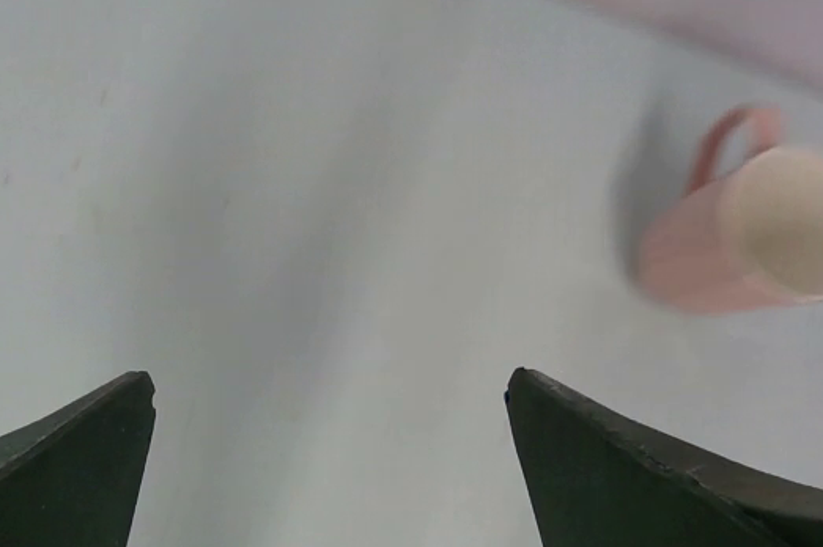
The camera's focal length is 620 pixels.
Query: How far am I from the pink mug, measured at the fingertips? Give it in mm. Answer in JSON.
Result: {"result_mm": 320}
